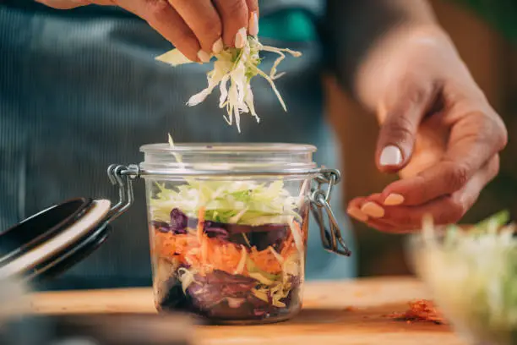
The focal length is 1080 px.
Would you mind estimating how wide the glass jar at (233, 227) is?
Options: 16.8 cm | 11.0 cm
11.0 cm

distance camera the wire bail closure at (315, 199)
Options: 29.1 cm | 62.0 cm
62.0 cm

Check the length of the glass jar rim at (228, 158).
Options: 9.5 cm | 4.9 cm
9.5 cm

What's the distance to the glass jar rim at (228, 158) from the camera position?
Options: 59.4 cm | 36.2 cm | 22.1 cm
59.4 cm

How long is the wire bail closure at (315, 199) physically?
Options: 13.0 cm | 6.2 cm | 2.9 cm
13.0 cm

Please tell me the depth of the shredded cabbage at (236, 77) as seen from the camera.
Options: 64.7 cm | 106.3 cm
64.7 cm

What's the real length of the shredded cabbage at (236, 77), longest dimension?
Options: 5.5 cm | 13.2 cm | 8.6 cm
8.6 cm

Say the depth of the glass jar at (233, 227).
Options: 57.9 cm | 192.1 cm | 31.8 cm | 105.5 cm
57.9 cm

